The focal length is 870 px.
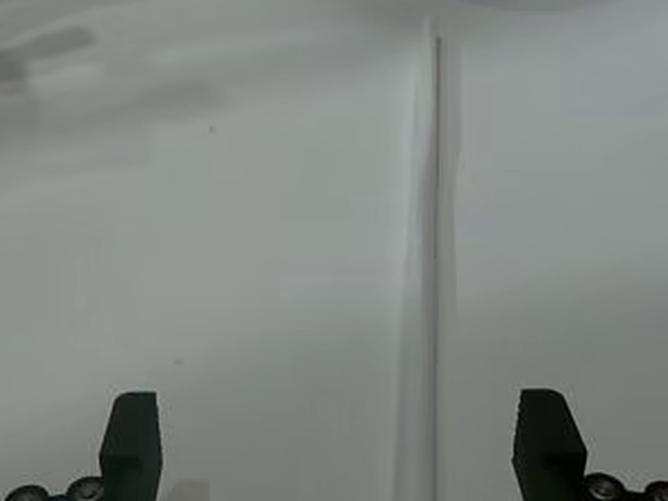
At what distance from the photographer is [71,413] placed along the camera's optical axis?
0.21 metres

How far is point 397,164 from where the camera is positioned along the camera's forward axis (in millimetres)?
265

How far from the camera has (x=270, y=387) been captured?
21.3 centimetres

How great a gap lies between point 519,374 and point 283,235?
0.07m

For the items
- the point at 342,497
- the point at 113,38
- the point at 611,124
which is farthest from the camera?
the point at 113,38

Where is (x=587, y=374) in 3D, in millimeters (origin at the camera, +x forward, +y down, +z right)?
(218, 30, 62)

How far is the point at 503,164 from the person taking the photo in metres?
0.27

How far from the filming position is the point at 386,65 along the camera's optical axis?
0.30 m

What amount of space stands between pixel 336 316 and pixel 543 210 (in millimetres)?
71

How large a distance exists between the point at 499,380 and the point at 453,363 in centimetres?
1.2

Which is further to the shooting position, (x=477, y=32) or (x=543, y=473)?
(x=477, y=32)

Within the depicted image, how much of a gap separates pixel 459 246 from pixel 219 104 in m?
0.09

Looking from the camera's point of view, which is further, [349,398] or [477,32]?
[477,32]

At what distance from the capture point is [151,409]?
0.17 meters

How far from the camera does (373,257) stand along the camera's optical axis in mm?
241

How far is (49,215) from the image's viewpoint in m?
0.25

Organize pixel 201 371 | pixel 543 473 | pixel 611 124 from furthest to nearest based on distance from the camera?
pixel 611 124, pixel 201 371, pixel 543 473

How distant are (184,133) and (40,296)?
72 millimetres

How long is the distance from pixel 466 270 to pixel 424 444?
0.180 ft

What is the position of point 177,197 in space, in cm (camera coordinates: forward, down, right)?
(25.4, -1.6, -4.6)

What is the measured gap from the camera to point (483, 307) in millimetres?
231

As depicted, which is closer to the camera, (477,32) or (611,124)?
(611,124)

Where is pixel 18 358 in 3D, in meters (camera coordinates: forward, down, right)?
(0.216, 0.027, -0.080)
